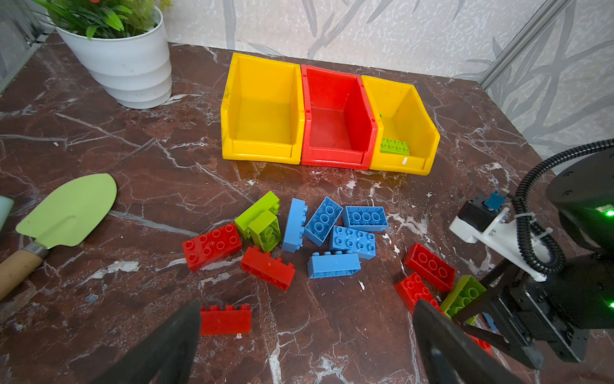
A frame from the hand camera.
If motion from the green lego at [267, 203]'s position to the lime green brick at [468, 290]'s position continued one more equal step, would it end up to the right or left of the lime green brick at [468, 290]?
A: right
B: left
A
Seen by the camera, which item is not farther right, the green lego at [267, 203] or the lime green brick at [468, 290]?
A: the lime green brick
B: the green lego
B
